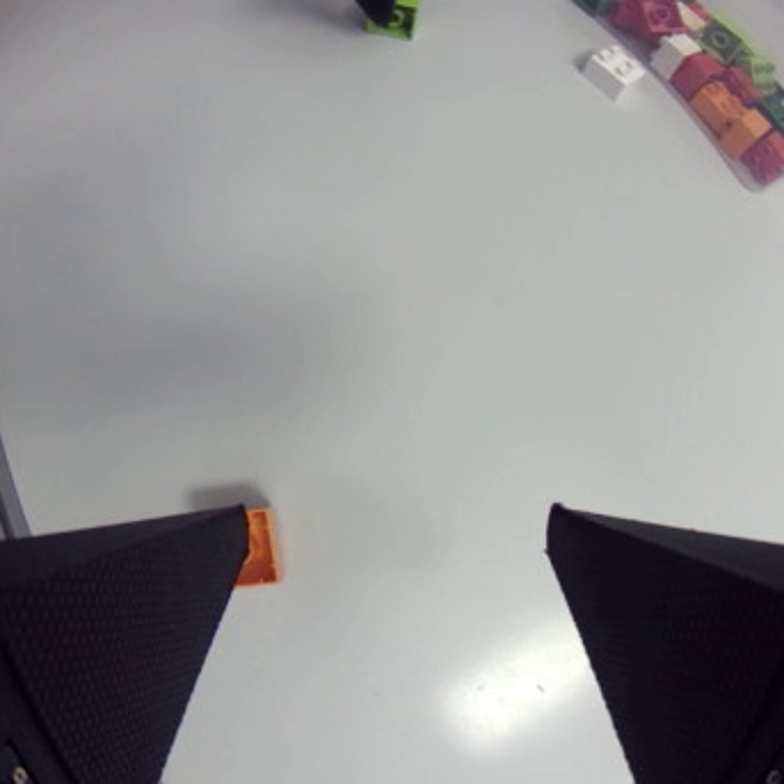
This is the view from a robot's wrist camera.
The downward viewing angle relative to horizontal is 77 deg.
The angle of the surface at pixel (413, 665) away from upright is 90 deg.
